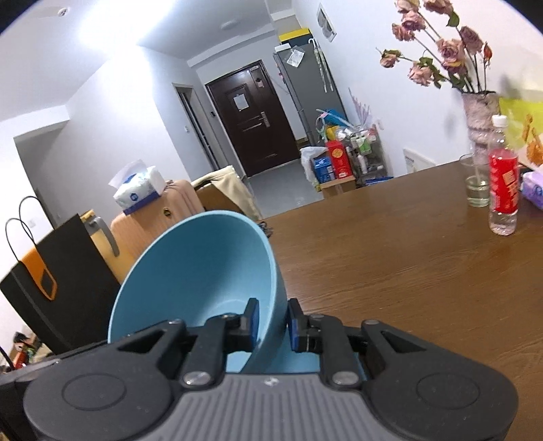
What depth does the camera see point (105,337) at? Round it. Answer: Point (105,337) is at a depth of 50 cm.
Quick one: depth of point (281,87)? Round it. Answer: From where the picture was taken, point (281,87) is about 416 cm away.
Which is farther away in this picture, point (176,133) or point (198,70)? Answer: Looking at point (176,133) and point (198,70), the one further back is point (198,70).
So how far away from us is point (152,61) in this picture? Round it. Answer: From where the picture was taken, point (152,61) is about 248 cm away.
